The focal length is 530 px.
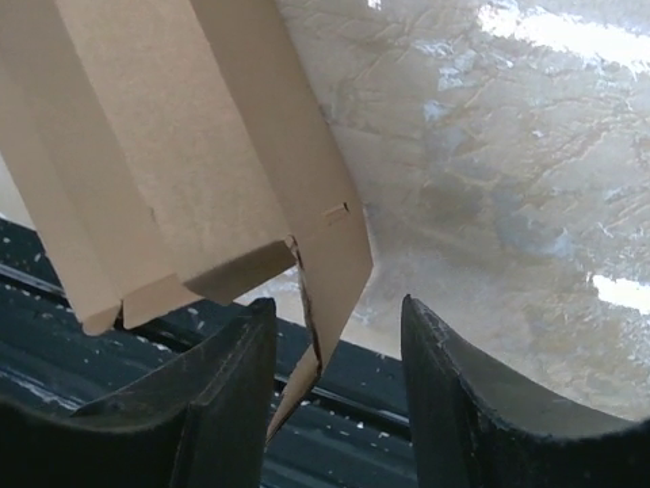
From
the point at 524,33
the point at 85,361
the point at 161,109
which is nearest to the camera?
the point at 161,109

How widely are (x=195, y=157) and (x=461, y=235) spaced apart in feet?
0.503

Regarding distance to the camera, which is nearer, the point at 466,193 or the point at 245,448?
the point at 245,448

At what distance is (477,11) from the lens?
8.86 inches

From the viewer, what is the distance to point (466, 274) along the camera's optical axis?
0.251m

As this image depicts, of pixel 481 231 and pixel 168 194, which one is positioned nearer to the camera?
pixel 168 194

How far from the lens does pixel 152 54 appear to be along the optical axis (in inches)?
4.96

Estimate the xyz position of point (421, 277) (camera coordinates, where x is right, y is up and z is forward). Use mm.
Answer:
(47, -16, 258)

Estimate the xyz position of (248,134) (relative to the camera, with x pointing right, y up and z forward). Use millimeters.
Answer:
(-18, 26, 129)

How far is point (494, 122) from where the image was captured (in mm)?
232

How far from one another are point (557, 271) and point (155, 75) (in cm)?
19.0

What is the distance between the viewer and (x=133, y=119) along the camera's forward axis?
0.127 metres

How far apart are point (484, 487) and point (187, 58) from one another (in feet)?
0.361

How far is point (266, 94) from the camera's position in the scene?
6.41 inches

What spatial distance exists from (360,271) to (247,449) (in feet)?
0.444

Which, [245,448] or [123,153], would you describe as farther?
[123,153]

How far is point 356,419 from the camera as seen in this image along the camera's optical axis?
28.4 cm

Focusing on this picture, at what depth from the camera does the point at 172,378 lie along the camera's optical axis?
0.288 feet

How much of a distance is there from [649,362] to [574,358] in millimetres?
31

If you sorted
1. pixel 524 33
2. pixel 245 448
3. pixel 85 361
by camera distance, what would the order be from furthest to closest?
1. pixel 85 361
2. pixel 524 33
3. pixel 245 448

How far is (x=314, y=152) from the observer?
19.9cm

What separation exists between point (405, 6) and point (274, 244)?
155 millimetres

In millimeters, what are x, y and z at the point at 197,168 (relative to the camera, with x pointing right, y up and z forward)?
(-30, 18, 128)
